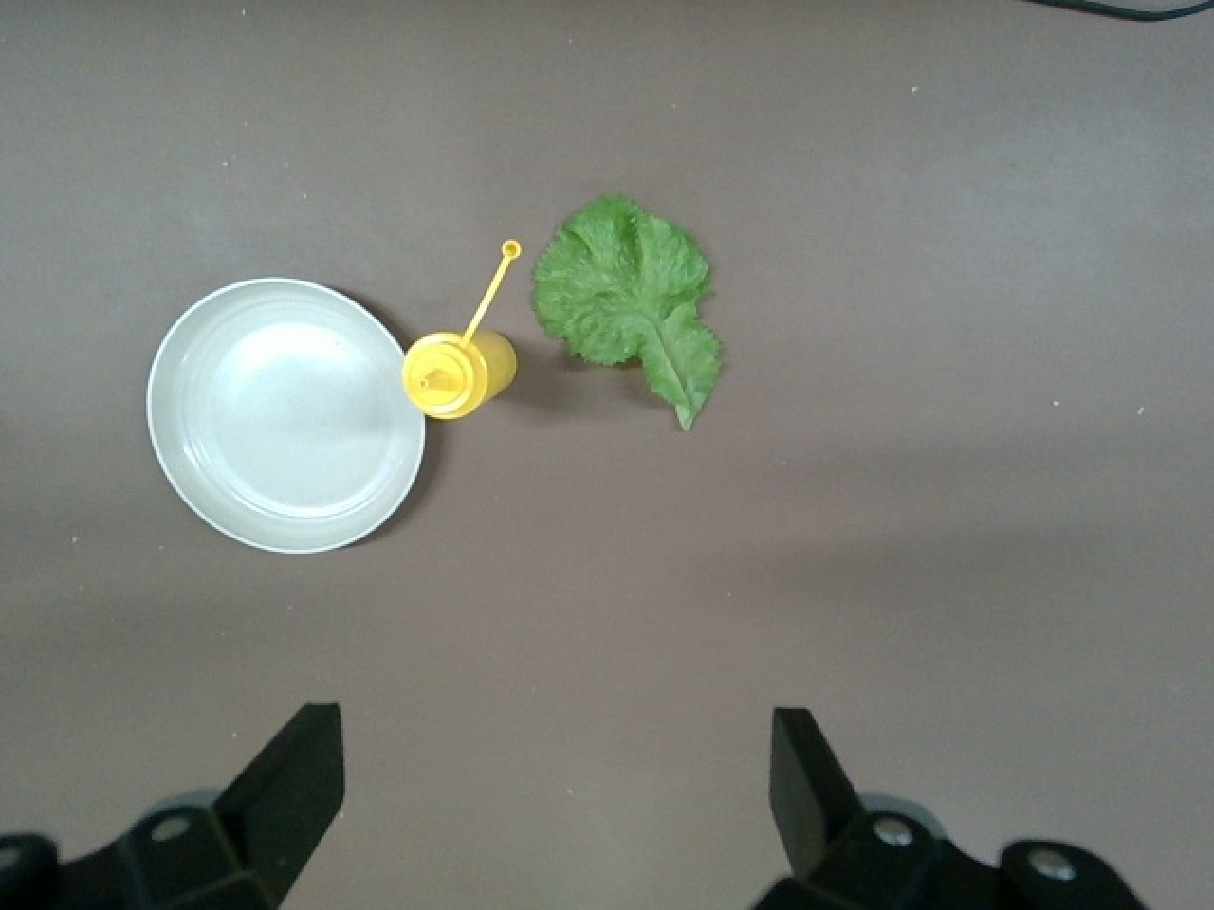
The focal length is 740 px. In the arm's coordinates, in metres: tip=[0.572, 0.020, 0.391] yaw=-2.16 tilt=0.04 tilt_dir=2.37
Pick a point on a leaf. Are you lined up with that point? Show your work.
Leaf: at (621, 273)
Spot straight below the gripper: (595, 455)
Offset right in the image: about 0.020 m
Offset up in the image: about 0.131 m
Image right, in the arm's axes = (cos(yaw), sin(yaw)) = (cos(-2.16), sin(-2.16)) = (-0.556, -0.831)
Image up, in the arm's axes = (-sin(yaw), cos(yaw)) = (0.831, -0.556)
Move = offset right * image right + offset up * image up = 0.020 * (-0.556, -0.831) + 0.131 * (0.831, -0.556) = (0.098, -0.089) m
Goal = tip + move = (0.572, 0.020) + (0.098, -0.089) = (0.670, -0.069) m
Length of the move = sqrt(0.098^2 + (-0.089)^2) = 0.132 m
Lined up (within 0.02 m)? 0.132 >= 0.02, so no
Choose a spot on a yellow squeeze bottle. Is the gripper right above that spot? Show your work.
Yellow squeeze bottle: at (452, 374)
Spot straight below the gripper: (595, 455)
Offset right in the image: about -0.073 m
Offset up in the image: about 0.068 m
Image right, in the arm's axes = (cos(yaw), sin(yaw)) = (cos(-2.16), sin(-2.16)) = (-0.556, -0.831)
Image up, in the arm's axes = (-sin(yaw), cos(yaw)) = (0.831, -0.556)
Move = offset right * image right + offset up * image up = -0.073 * (-0.556, -0.831) + 0.068 * (0.831, -0.556) = (0.097, 0.023) m
Goal = tip + move = (0.572, 0.020) + (0.097, 0.023) = (0.669, 0.043) m
Length of the move = sqrt(0.097^2 + 0.023^2) = 0.100 m
Lined up (within 0.02 m)? 0.100 >= 0.02, so no
